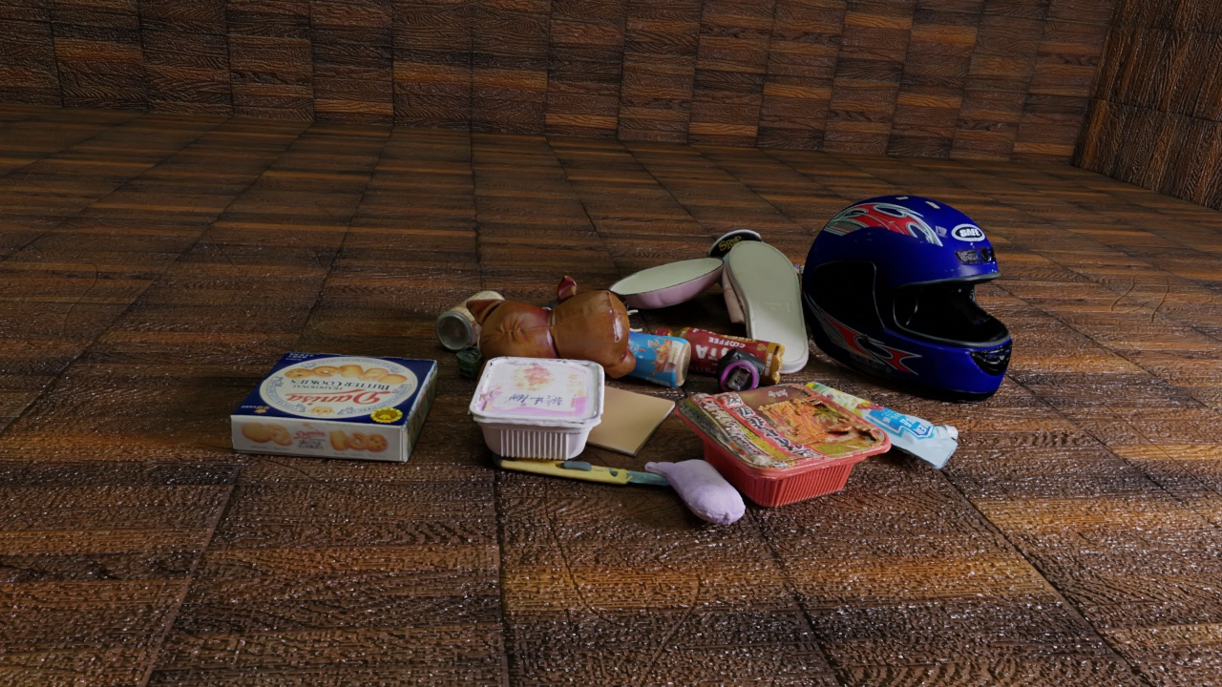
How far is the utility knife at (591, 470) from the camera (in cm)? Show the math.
Edges: (493, 458), (669, 483)
True size across the view ≈ 18.5 cm
Size in the image = √((669 - 493)² + (483 - 458)²) = 178 px
Focal length ≈ 880 px
Depth = focal length × true size / size in the image = 880 × 18.5 / 178 = 91.5 cm
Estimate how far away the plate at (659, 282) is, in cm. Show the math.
Edges: (610, 290), (722, 262)
True size across the view ≈ 18.8 cm
Size in the image = √((722 - 610)² + (290 - 262)²) = 115 px
Depth = focal length × true size / size in the image = 880 × 18.8 / 115 = 143.9 cm
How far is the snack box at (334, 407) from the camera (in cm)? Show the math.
Edges: (233, 411), (423, 423)
True size across the view ≈ 21.3 cm
Size in the image = √((423 - 233)² + (423 - 411)²) = 190 px
Depth = focal length × true size / size in the image = 880 × 21.3 / 190 = 98.7 cm
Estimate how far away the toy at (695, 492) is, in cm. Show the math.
Edges: (660, 462), (729, 524)
True size across the view ≈ 9.3 cm
Size in the image = √((729 - 660)² + (524 - 462)²) = 93 px
Depth = focal length × true size / size in the image = 880 × 9.3 / 93 = 88.0 cm
